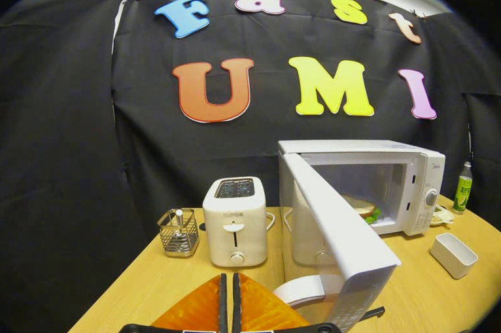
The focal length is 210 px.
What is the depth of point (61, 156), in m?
0.46
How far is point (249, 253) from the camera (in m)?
0.37
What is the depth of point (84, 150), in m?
0.53
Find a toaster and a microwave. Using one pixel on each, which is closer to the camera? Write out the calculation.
Toaster: at (235, 199), depth ~ 37.0 cm
Microwave: at (381, 175), depth ~ 46.0 cm
Depths: 37.0 < 46.0
Closer to the camera: toaster
